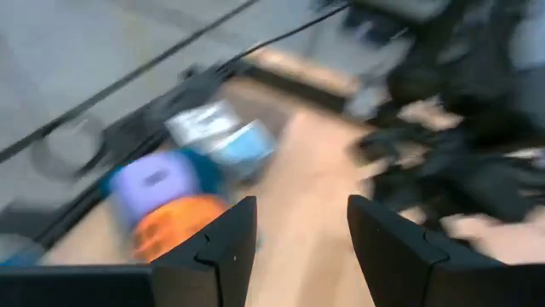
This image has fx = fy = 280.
Along the camera's viewing axis, the spot at (366, 216) is 3 inches out.
Along the camera's viewing axis, the spot at (440, 216) is 11 inches out.
Along the camera's viewing axis, the spot at (326, 45) is 102 inches out.
Along the camera's viewing axis, the spot at (247, 244) is 3 inches out.
Along the camera's viewing axis, the spot at (326, 122) is 23 inches out.
Along the camera's viewing axis, the spot at (253, 141) is 17 inches out.
The spot at (223, 100) appears at a camera distance of 21 inches.
